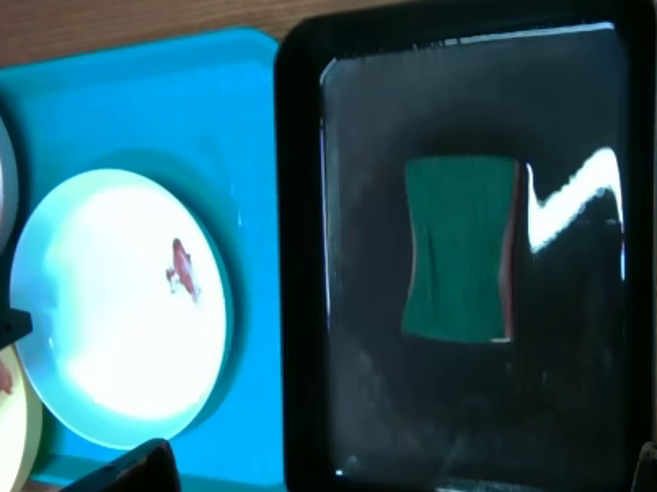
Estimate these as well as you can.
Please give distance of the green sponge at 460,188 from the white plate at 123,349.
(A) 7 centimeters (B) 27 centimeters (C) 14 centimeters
B
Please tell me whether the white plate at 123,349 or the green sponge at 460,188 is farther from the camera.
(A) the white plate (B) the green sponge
A
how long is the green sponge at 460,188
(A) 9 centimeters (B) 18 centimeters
A
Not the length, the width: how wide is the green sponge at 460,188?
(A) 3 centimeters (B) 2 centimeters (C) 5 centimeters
C
